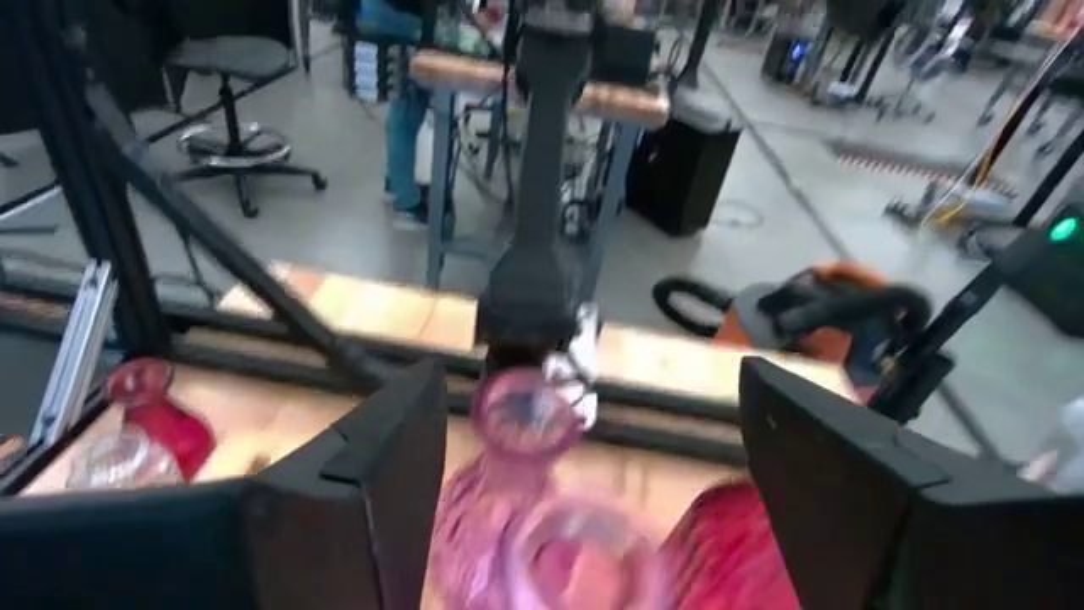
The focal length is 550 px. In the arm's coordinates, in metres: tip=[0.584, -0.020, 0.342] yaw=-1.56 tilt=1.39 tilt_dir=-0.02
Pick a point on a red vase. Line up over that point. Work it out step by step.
Red vase: pixel (141, 382)
Going straight down, the gripper lands: below the image
Gap right in the image: about -0.265 m
Gap up in the image: about 0.222 m
Image right, in the arm's axes = (cos(yaw), sin(yaw)) = (cos(-1.56), sin(-1.56)) = (0.011, -1.000)
Image up, in the arm's axes = (-sin(yaw), cos(yaw)) = (1.000, 0.011)
Move = gap right * image right + gap up * image up = -0.265 * (0.011, -1.000) + 0.222 * (1.000, 0.011) = (0.219, 0.267) m
New position = tip + move = (0.584, -0.020) + (0.219, 0.267) = (0.803, 0.247) m
Length of the move = sqrt(0.219^2 + 0.267^2) = 0.345 m
Lined up before moving (within 0.02 m)? 0.345 >= 0.02, so no
